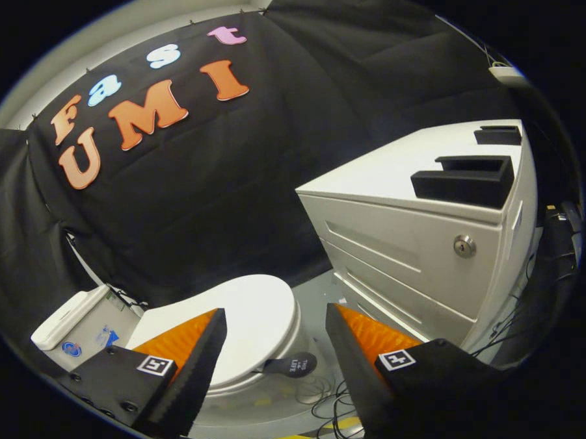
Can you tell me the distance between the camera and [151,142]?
825 mm

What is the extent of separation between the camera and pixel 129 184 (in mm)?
848

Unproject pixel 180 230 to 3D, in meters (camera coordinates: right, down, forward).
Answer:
(-0.592, 0.061, 1.013)

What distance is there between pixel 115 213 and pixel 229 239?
688 millimetres

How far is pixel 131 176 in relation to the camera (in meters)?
0.840

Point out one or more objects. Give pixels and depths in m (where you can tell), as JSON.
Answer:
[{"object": "round lock", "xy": [464, 246]}, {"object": "white drawer cabinet", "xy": [412, 244], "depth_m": 0.188}, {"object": "white tank", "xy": [70, 325]}]

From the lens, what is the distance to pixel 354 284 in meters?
0.459

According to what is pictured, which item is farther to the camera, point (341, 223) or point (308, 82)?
point (308, 82)

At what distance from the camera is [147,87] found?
716mm

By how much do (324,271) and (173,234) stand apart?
0.947m

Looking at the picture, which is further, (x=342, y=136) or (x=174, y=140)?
(x=342, y=136)

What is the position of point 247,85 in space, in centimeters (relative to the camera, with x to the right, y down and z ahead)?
(-22.0, -82.3, 89.8)

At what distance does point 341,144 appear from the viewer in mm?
1126

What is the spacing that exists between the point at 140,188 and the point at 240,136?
0.600 meters

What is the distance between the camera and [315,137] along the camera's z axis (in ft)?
3.546

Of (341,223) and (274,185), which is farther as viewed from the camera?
(274,185)

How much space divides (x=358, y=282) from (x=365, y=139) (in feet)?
3.430

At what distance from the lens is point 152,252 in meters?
0.999
